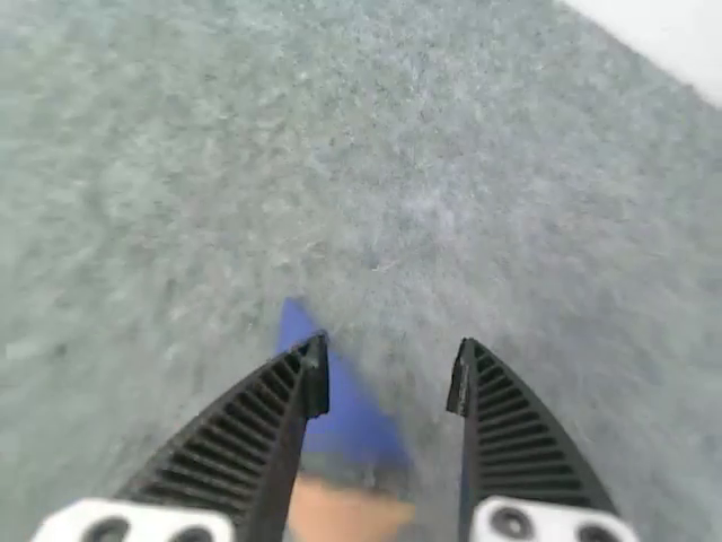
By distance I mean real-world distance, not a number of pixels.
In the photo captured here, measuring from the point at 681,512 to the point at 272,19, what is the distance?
10.16 inches

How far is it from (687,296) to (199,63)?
0.228 metres

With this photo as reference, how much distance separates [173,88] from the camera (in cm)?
21.2

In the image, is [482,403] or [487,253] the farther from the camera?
[487,253]

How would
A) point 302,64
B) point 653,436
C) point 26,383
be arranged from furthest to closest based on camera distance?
point 302,64 → point 653,436 → point 26,383

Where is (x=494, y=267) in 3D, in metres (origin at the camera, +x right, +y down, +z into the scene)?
(0.056, 0.001, 0.206)

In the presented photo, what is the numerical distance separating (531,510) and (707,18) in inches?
11.30

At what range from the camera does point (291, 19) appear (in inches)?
9.19

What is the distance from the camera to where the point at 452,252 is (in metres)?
0.206

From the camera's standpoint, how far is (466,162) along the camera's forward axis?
0.222 m

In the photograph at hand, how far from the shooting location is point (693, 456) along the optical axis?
0.194 metres

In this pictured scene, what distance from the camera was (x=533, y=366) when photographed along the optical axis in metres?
0.195

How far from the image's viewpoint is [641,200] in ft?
0.753

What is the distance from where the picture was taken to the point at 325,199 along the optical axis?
0.206 m

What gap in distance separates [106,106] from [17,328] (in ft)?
0.298

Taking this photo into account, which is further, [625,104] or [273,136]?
[625,104]

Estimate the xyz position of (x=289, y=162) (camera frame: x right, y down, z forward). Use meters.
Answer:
(-0.027, -0.042, 0.209)

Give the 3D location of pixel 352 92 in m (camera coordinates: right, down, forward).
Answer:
(-0.001, -0.076, 0.225)

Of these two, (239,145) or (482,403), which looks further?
(239,145)

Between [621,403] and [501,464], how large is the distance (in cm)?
13.5

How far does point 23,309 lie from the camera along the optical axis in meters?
0.175

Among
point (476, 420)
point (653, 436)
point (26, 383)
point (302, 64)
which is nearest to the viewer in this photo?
point (476, 420)

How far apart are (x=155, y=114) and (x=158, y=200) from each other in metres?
0.038
